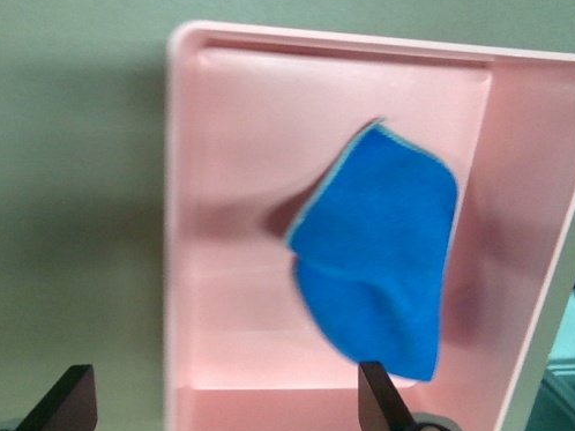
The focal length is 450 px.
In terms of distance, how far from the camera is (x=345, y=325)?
0.349 meters

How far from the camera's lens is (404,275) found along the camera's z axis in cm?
30.5

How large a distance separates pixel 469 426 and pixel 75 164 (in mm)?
372

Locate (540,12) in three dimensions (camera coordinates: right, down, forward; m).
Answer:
(0.185, -0.149, 0.333)

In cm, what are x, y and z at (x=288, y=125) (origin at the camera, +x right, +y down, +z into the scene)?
(0.0, -6.7, 33.2)

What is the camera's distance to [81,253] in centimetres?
34.6

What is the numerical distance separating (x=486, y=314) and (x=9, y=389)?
16.08 inches

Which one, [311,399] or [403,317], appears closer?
[403,317]

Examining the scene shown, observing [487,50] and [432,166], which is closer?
[487,50]

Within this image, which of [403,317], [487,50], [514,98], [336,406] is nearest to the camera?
[487,50]

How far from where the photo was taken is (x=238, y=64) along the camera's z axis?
31.1cm

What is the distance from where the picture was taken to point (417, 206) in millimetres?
328

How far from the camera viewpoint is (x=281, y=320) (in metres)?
0.393

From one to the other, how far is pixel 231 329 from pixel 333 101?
0.210 meters

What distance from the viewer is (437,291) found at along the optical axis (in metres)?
0.309

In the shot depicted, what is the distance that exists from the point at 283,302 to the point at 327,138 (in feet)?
0.475

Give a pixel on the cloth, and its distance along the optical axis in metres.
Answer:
(382, 257), 0.311 metres

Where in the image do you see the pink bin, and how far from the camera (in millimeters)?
[233, 310], 383 millimeters

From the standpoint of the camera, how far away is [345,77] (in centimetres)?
32.6
